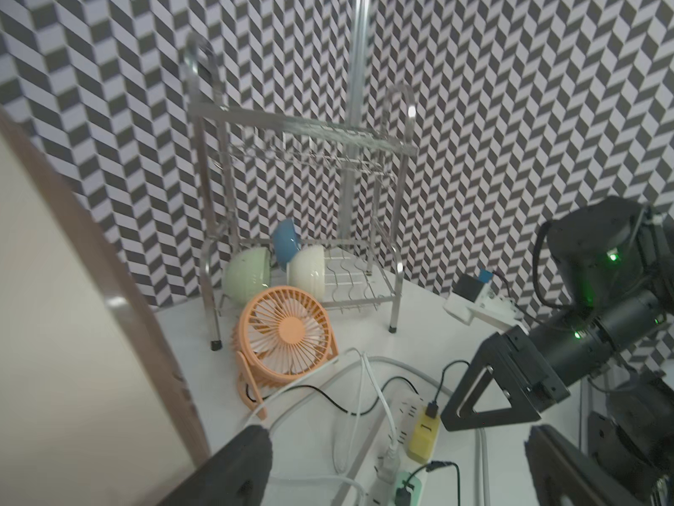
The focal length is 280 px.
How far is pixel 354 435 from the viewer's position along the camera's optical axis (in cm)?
36.6

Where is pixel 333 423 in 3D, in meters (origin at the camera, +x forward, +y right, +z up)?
(0.381, -0.003, -0.215)

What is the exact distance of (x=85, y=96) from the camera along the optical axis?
0.431 m

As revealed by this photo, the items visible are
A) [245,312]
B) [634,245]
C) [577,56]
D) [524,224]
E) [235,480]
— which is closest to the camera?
[235,480]

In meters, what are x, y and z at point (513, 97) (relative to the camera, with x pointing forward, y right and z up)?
(0.549, 0.364, 0.299)

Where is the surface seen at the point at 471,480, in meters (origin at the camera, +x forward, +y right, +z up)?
(0.328, 0.166, -0.262)

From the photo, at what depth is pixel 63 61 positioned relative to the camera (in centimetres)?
40.8

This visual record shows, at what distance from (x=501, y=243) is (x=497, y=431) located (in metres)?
0.400

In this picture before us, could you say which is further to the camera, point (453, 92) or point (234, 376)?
point (453, 92)

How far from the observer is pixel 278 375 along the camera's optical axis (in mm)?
384

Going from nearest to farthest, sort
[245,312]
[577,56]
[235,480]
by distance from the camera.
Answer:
[235,480] < [245,312] < [577,56]

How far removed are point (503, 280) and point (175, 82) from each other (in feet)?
2.497

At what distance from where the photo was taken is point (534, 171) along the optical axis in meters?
0.554

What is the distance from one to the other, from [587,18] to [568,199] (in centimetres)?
29.0

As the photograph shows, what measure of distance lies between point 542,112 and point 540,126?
25 mm

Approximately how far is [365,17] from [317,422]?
822 millimetres

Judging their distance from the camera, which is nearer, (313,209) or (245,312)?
(245,312)

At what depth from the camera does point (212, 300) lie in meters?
0.450

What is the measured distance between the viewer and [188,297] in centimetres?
63.1

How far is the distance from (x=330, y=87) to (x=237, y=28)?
9.80 inches

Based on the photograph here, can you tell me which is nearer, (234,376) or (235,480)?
(235,480)

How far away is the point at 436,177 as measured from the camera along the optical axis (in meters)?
0.704

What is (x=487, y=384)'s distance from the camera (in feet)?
0.752
